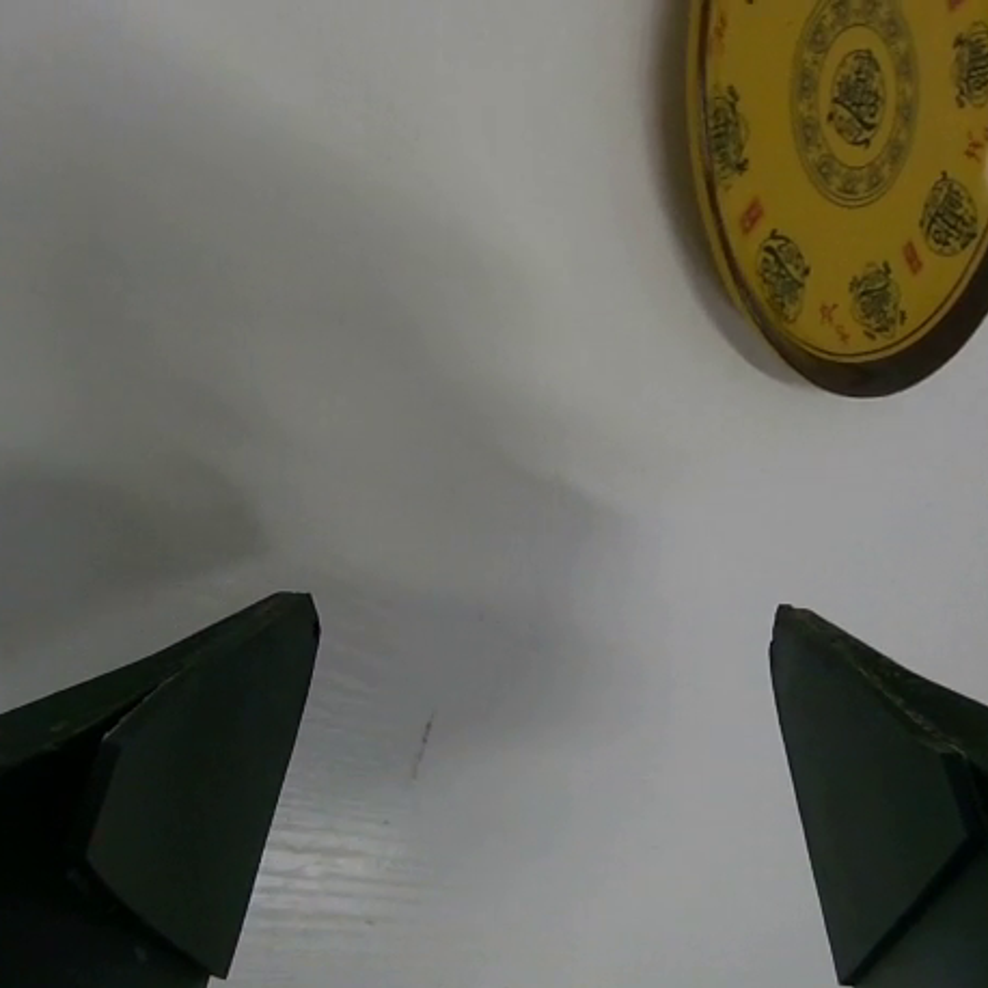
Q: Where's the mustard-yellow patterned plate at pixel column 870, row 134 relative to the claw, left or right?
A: My answer: right.
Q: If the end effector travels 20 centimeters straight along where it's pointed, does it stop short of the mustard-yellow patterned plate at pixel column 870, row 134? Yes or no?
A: No.
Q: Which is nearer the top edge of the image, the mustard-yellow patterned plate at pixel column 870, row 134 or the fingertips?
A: The mustard-yellow patterned plate at pixel column 870, row 134 is nearer the top of the image than the fingertips.
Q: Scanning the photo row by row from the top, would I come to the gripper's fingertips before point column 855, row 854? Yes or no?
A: Yes.
